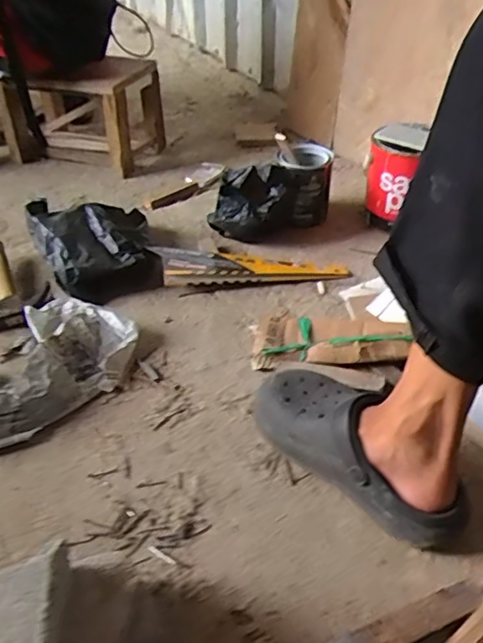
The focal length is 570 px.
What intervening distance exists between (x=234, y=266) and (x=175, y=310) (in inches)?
5.05

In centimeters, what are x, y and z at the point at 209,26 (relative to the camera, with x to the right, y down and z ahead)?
(-11.9, -108.9, 214.6)

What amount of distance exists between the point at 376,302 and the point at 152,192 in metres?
0.690

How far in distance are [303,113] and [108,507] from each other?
1163 millimetres

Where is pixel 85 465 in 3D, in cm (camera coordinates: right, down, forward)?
(-18.6, 17.2, 67.9)

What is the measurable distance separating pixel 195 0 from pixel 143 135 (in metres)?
0.990

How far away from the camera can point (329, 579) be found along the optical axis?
570mm

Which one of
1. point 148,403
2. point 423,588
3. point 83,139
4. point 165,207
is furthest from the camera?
point 83,139

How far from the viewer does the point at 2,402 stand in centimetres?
69.4

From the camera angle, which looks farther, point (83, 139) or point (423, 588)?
point (83, 139)

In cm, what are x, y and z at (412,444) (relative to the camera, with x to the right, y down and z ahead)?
(16.6, 11.9, 54.9)

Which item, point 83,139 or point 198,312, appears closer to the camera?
point 198,312

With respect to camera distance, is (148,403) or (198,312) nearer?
(148,403)

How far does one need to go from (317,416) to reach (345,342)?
6.99 inches

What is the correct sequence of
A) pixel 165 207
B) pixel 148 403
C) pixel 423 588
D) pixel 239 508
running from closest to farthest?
1. pixel 423 588
2. pixel 239 508
3. pixel 148 403
4. pixel 165 207

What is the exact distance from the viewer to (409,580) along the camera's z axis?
56.7 centimetres

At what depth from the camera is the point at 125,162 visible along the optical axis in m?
1.362

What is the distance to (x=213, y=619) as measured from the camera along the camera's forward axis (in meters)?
0.541

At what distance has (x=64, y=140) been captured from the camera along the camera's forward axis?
1.398 m

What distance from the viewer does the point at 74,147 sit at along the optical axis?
1.386m

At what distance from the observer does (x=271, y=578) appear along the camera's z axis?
1.875 feet

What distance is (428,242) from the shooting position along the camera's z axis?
517 millimetres

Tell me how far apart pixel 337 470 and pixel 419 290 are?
220 mm
